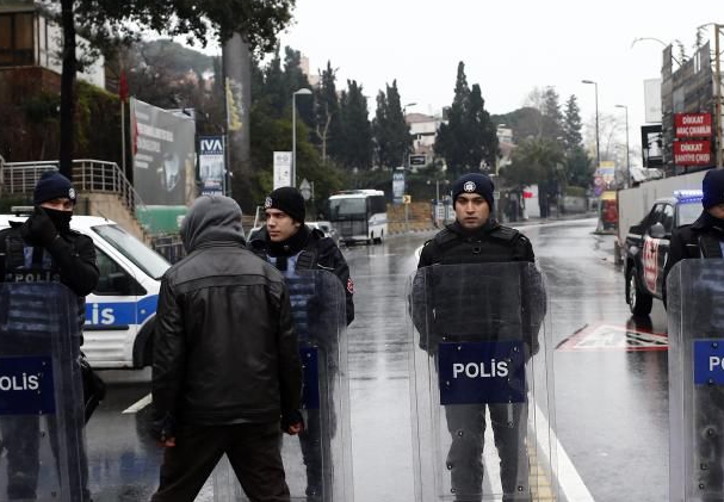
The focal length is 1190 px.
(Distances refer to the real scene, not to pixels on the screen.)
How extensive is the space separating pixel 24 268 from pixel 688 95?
48.3 metres

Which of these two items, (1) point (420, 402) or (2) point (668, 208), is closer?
(1) point (420, 402)

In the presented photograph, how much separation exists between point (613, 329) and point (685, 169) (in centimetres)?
3158

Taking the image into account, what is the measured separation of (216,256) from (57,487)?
1.65m

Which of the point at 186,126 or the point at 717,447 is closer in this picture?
the point at 717,447

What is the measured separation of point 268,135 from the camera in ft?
247

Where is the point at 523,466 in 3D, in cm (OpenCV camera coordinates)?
(77, 103, 569)

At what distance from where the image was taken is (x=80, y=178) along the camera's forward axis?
124ft

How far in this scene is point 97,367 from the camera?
1197 centimetres

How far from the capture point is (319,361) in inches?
226

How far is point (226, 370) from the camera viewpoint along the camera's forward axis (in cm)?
507

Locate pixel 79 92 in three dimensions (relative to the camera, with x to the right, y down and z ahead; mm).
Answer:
(-10200, -5731, 43560)

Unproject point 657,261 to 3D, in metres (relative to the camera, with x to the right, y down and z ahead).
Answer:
(3.91, 0.14, 15.62)

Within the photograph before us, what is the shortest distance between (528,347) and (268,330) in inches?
50.1

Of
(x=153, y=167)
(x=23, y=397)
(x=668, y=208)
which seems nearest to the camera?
(x=23, y=397)

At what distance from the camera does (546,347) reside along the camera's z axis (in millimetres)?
5626

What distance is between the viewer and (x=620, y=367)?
41.0 feet

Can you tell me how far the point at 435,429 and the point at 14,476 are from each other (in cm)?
212

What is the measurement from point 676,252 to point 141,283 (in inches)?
270

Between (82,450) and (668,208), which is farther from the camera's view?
(668,208)

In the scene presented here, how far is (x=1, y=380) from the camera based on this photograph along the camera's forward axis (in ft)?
19.7

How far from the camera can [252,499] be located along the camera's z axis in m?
5.28

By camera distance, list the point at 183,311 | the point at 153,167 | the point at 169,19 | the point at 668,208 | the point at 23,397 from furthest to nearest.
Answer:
the point at 153,167 → the point at 169,19 → the point at 668,208 → the point at 23,397 → the point at 183,311
